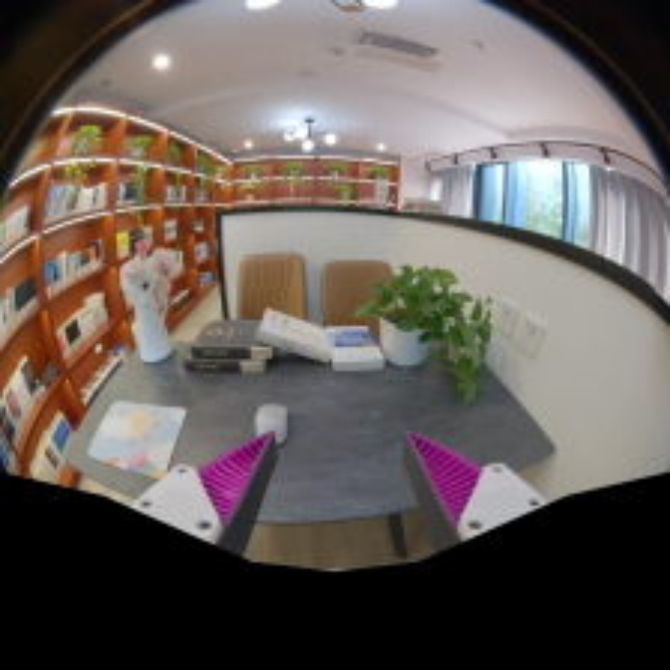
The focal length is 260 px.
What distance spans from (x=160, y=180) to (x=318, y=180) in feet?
10.079

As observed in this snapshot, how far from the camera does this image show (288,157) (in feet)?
12.691

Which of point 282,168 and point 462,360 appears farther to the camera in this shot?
point 282,168

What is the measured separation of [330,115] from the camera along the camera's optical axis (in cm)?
215.2

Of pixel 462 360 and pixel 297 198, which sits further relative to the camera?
pixel 297 198

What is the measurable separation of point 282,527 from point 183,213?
11.182ft

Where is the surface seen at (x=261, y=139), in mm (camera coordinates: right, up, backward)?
(-1125, 2969, -3024)

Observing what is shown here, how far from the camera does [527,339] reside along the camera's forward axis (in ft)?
1.808

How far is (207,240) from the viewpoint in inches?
144.08

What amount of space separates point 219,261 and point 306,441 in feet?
4.809

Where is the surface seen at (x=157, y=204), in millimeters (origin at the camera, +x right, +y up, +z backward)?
(-1738, 1258, -1849)

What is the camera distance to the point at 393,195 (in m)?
4.334

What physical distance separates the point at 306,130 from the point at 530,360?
2.860 meters

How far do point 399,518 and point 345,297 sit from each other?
1046 mm

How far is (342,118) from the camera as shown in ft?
7.354

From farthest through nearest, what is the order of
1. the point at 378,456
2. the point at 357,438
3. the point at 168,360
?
the point at 168,360 > the point at 357,438 > the point at 378,456

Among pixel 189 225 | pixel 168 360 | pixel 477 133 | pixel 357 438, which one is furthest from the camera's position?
pixel 189 225

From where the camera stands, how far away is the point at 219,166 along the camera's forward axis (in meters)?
3.339

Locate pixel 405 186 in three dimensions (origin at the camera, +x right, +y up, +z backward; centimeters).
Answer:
(128.9, 272.8, -417.9)

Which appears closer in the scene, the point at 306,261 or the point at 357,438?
the point at 357,438

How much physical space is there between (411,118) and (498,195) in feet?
5.348

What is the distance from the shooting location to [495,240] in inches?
25.89

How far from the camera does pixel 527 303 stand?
54.7cm
